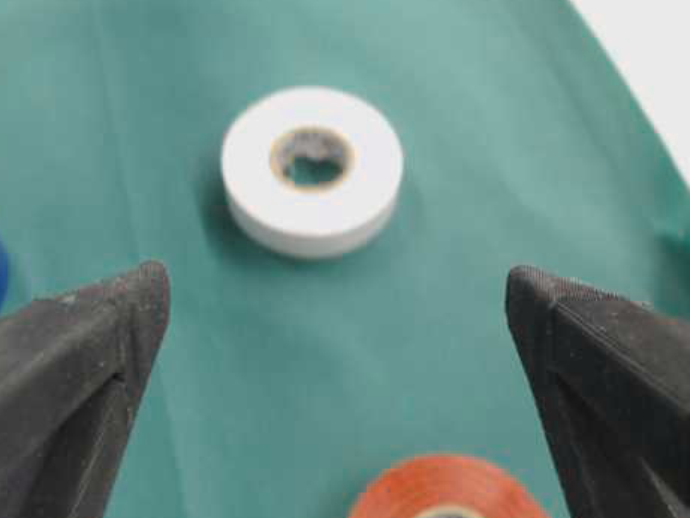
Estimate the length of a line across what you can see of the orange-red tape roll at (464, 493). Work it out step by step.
Actual size ≈ 6.7 cm
Opposite edges: (352, 512), (544, 512)
Size in the image = 544 - 352 = 192 px
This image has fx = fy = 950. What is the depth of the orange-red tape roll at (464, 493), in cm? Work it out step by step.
Depth = focal length * actual size / size in the image = 950 * 6.7 / 192 = 33.2 cm
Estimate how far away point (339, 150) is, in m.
0.418
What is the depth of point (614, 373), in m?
0.121
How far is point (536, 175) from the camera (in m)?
0.429
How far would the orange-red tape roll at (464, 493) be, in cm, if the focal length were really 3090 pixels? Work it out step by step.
Depth = focal length * actual size / size in the image = 3090 * 6.7 / 192 = 107.8 cm
